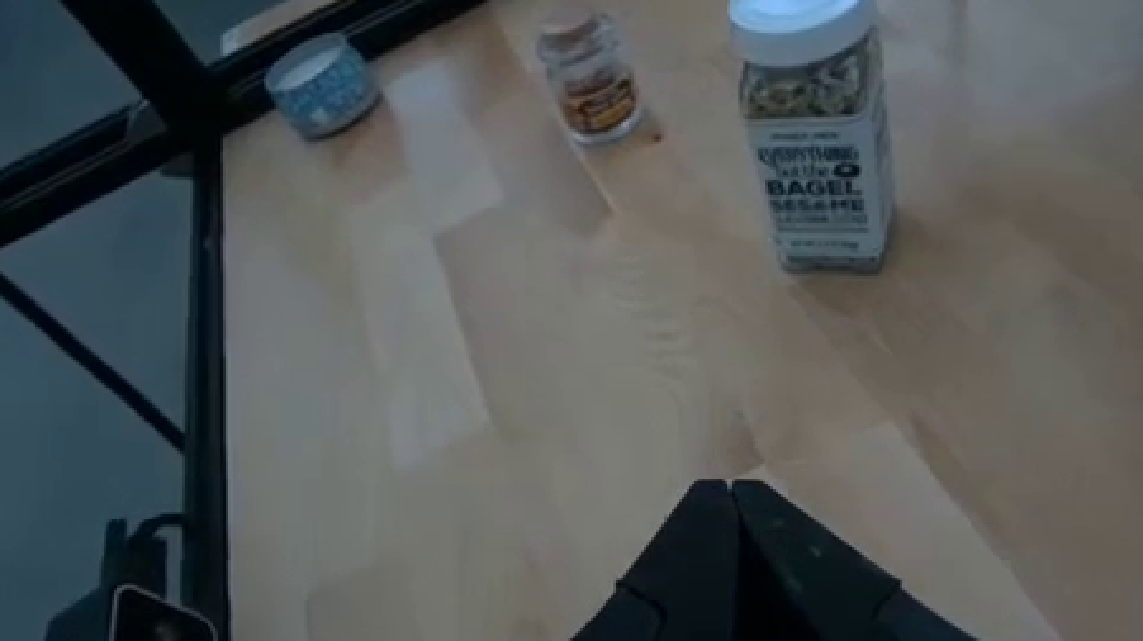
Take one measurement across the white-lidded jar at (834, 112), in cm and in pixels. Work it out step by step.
Actual size ≈ 4.4 cm
Opposite edges: (749, 123), (882, 107)
Size in the image = √((882 − 749)² + (123 − 107)²) = 134 px
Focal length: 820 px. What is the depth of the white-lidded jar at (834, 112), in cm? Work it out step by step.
Depth = focal length × actual size ÷ size in the image = 820 × 4.4 ÷ 134 = 26.9 cm
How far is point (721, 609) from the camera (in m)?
0.069
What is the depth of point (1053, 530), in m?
0.240
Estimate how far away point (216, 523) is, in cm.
34.4
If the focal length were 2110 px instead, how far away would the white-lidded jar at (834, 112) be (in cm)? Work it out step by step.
Depth = focal length × actual size ÷ size in the image = 2110 × 4.4 ÷ 134 = 69.3 cm
